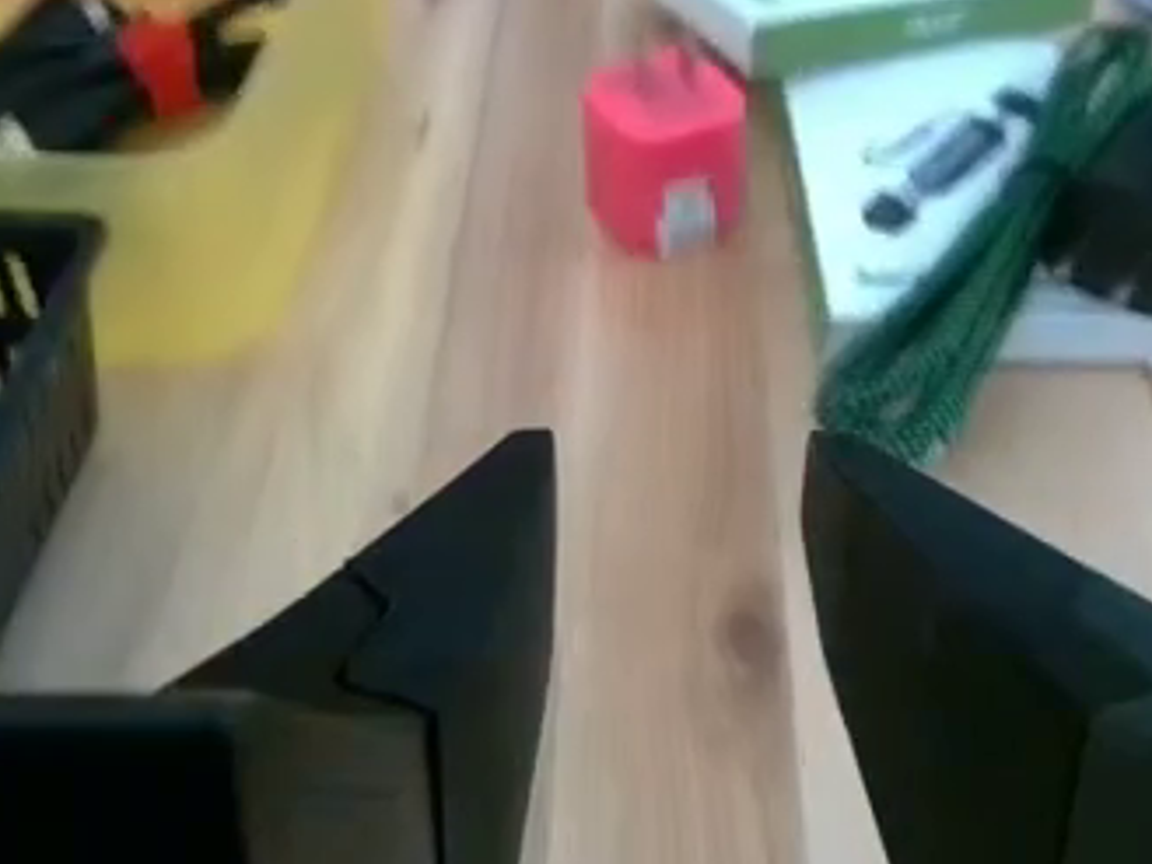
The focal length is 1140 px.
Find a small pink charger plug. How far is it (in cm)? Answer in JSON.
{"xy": [667, 134], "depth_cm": 27.1}
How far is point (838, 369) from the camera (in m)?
0.233
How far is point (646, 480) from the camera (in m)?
0.244
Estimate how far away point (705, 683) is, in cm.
21.0
